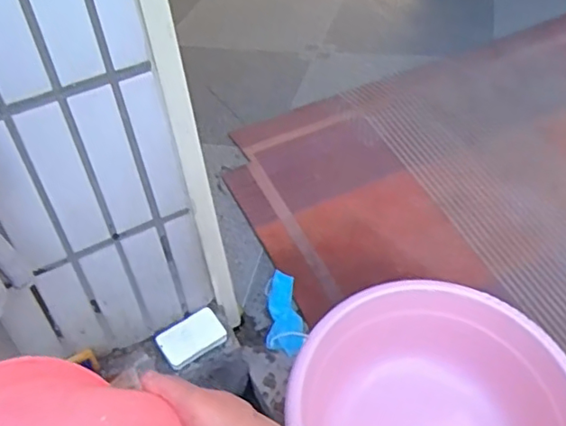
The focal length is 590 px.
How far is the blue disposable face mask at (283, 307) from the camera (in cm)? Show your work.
Endpoints: (289, 275), (288, 356)
Physical span ≈ 13.4 cm
Span in the image = √((289 − 288)² + (356 − 275)²) = 81 px
Depth = focal length × physical span / span in the image = 590 × 13.4 / 81 = 97.6 cm
